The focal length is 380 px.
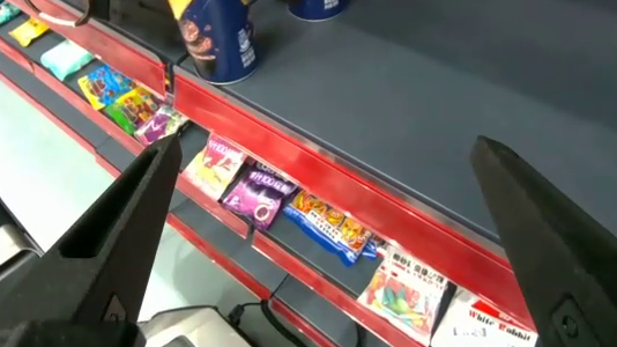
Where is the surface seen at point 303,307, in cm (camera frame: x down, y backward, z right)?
(35.9, -103.7, -1.6)

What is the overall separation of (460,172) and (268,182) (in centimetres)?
51.1

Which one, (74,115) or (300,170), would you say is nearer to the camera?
(300,170)

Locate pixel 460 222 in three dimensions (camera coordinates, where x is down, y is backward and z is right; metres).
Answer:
(0.034, -0.272, 0.106)

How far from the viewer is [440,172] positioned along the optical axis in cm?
29.4

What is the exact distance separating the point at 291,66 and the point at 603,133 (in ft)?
0.86

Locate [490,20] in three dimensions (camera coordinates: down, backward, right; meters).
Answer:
(-0.154, -0.386, 0.183)

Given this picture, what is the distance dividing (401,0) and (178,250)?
109.0 centimetres

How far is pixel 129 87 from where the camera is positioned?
3.072 feet

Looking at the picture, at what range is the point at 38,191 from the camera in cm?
136.2

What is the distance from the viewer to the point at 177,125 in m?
0.85

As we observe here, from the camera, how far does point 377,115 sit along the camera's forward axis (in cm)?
32.8

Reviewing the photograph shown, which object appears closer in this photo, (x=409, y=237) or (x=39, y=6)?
(x=409, y=237)

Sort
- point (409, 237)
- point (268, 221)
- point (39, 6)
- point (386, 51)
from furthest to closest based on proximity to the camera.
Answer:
point (268, 221)
point (39, 6)
point (386, 51)
point (409, 237)

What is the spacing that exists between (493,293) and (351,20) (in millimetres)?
287

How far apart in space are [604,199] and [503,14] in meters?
0.21

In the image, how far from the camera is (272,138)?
33.5 cm

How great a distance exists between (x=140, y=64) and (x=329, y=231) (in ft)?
1.38

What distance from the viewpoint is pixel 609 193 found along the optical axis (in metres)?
0.28

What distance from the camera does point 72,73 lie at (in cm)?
95.7

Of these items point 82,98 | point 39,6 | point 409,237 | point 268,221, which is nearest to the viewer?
point 409,237

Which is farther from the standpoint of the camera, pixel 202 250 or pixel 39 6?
pixel 202 250

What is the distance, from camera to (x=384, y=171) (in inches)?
11.67
